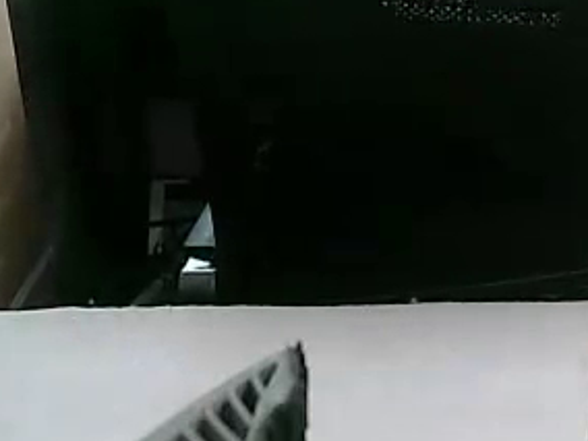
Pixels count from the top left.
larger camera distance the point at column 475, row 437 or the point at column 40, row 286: The point at column 40, row 286
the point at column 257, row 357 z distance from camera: 0.426m
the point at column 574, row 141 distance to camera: 0.572m
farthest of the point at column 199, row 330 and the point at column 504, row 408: The point at column 199, row 330
